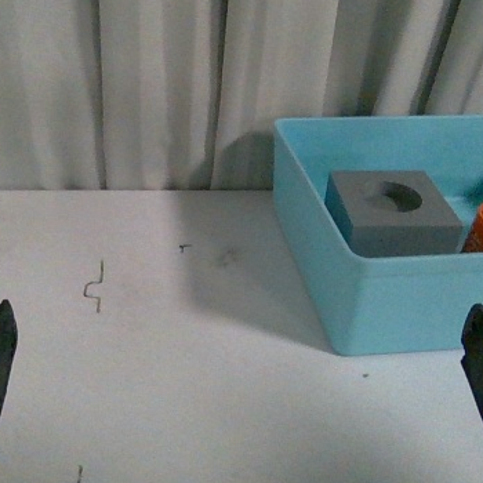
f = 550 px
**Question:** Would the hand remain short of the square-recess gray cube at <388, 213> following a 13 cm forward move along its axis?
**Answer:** Yes

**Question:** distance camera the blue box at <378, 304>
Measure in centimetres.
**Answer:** 39.8 cm or so.

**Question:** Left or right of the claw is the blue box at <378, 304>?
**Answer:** I'm going with right.

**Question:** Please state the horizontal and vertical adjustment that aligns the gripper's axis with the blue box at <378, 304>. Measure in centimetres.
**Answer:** In gripper coordinates, pointing the fingers straight at the blue box at <378, 304> calls for a shift of 13.7 cm right and 19.9 cm down.

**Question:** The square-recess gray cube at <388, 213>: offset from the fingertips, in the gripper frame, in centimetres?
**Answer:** In the end effector's own frame, reaching the square-recess gray cube at <388, 213> takes a move of 15.7 cm right, 16.0 cm down and 28.9 cm forward.

